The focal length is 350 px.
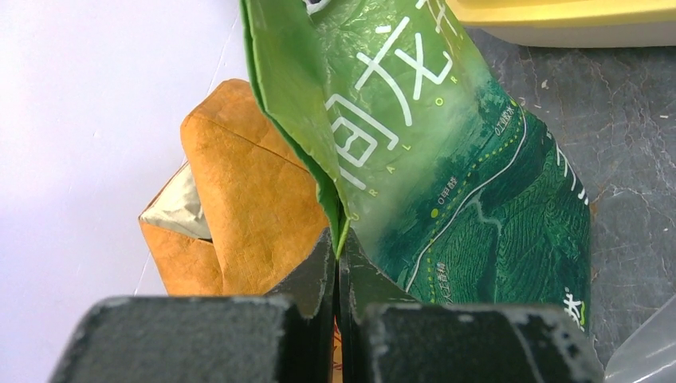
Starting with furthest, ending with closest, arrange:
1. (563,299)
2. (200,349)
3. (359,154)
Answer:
(563,299) > (359,154) > (200,349)

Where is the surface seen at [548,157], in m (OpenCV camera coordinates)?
(0.119, -0.020, 0.199)

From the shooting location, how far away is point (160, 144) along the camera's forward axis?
18.93 inches

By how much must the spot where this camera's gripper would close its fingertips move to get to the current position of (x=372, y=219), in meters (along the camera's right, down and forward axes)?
(0.015, -0.006, 0.006)

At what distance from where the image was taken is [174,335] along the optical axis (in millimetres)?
32

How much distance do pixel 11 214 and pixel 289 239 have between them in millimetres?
374

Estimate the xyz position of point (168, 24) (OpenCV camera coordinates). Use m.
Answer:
(-0.250, -0.240, 0.488)

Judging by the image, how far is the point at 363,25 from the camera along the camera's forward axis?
0.155 m

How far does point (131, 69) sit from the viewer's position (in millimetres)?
463

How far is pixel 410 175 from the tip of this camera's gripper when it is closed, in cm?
4.4

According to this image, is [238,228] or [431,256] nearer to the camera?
[431,256]

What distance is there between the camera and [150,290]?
470 mm

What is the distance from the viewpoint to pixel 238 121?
1.003ft

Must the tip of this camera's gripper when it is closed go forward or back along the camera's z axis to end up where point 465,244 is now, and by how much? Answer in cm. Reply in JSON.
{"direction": "forward", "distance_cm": 2.9}

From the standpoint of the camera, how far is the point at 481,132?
6.74 inches

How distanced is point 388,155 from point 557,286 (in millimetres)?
125

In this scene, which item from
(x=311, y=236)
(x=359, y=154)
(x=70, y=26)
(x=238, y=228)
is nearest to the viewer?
(x=359, y=154)

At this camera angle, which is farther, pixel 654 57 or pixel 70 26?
pixel 70 26

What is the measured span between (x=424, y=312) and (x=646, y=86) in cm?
33.1

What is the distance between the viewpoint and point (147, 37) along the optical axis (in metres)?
0.474

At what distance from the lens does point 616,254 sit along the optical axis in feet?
0.793

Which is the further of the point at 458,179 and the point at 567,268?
the point at 567,268

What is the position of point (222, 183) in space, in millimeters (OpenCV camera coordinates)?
(-92, -6, 260)

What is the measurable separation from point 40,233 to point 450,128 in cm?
49.1

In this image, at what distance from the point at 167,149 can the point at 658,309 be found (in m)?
0.540

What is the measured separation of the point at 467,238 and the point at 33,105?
0.511m

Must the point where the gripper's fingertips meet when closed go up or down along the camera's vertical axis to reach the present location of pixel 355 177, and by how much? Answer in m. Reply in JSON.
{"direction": "up", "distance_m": 0.025}
